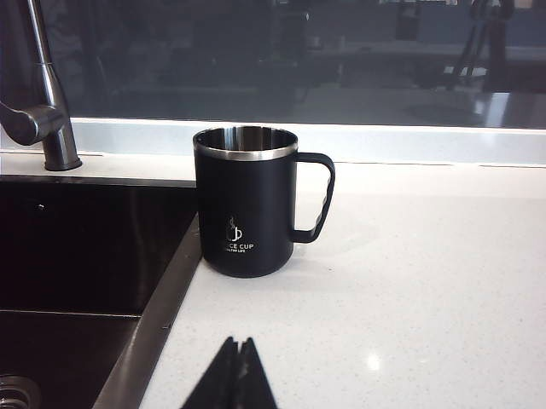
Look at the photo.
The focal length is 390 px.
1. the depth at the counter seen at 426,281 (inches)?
~12.6 inches
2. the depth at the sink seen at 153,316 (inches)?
~10.8 inches
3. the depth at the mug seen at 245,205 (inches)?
~11.5 inches
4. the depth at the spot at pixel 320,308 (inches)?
~11.3 inches
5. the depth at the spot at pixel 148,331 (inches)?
~10.3 inches
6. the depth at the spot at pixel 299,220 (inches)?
~16.5 inches
